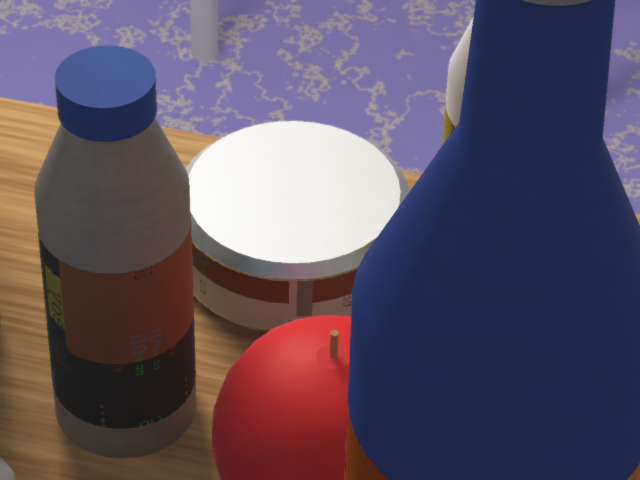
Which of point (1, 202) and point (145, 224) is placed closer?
point (145, 224)

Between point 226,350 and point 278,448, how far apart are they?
0.113 metres

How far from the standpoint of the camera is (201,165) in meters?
0.767

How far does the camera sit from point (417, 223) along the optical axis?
0.477 m

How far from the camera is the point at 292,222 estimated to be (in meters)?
0.746

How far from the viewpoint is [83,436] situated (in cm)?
70.7

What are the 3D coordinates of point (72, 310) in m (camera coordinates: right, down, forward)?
(-0.078, 0.022, 0.667)

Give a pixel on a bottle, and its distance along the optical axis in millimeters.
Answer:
(116, 260), 648 millimeters

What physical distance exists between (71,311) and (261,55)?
1521 mm

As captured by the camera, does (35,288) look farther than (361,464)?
Yes

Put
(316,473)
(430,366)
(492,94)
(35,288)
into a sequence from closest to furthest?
(492,94) → (430,366) → (316,473) → (35,288)

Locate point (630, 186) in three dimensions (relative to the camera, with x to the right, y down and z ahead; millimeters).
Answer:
(299, -52, 2034)

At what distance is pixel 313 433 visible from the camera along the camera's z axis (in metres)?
0.636

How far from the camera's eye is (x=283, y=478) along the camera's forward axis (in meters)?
0.639

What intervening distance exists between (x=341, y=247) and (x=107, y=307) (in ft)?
0.352

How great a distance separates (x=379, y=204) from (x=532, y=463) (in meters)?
0.277

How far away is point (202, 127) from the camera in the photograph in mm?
2087

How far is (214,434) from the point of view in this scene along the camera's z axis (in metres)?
0.663
